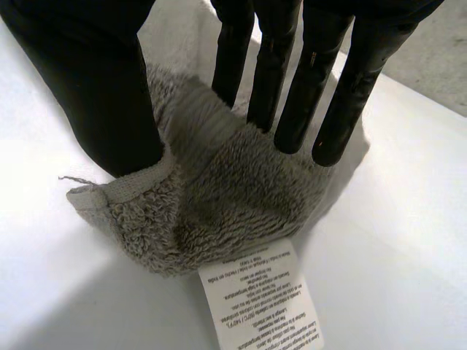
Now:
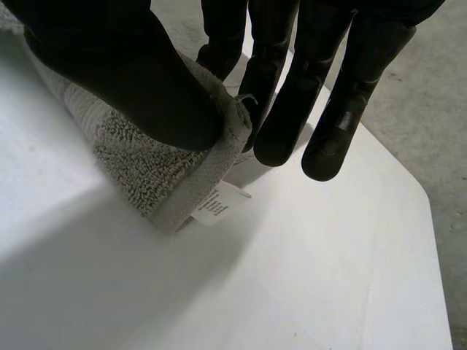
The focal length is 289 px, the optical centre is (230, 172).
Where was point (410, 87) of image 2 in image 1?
out of view
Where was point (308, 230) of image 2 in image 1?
[452, 214]
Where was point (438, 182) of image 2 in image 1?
out of view
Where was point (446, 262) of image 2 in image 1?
out of view
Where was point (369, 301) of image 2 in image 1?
out of view
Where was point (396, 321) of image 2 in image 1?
out of view
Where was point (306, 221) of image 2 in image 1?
[445, 205]
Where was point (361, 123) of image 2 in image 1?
[433, 100]
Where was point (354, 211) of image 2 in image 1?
out of view
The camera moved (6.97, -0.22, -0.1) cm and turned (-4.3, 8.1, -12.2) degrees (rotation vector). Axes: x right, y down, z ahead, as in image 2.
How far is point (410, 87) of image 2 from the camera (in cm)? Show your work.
Same point in image 1: out of view, so can't triangulate
Depth ≈ 56.9 cm
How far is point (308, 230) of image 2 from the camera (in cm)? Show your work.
Same point in image 1: (452, 214)
Lens distortion: small
With the camera's turn undone = (452, 214) rotated by (4.3, -8.1, 12.2) degrees = (381, 227)
Shift in x = 381 − 308 = 73 px
Pixels from centre = 381 − 230 = 151 px
Depth = (focal length × move right − pixels from centre × move ahead) ÷ shift = (289 × 6.97 − 151 × (-0.1)) ÷ 73 = (2014.33 − (-15.1)) ÷ 73 = 2029.43 ÷ 73 = 27.8 cm
